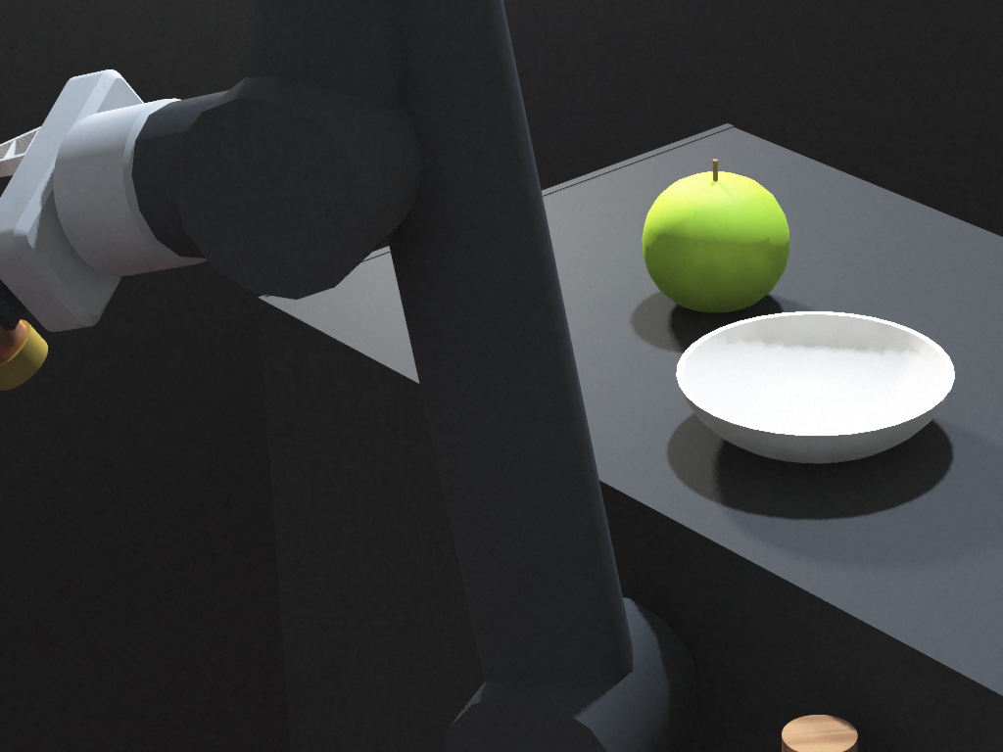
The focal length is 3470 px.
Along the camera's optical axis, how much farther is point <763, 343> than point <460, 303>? 0.21 m.
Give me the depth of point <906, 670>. 1.37 m.
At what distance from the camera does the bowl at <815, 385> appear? 1.56 m.
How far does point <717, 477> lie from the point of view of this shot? 1.49 m.
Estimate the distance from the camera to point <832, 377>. 1.56 m.
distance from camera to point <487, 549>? 1.39 m.
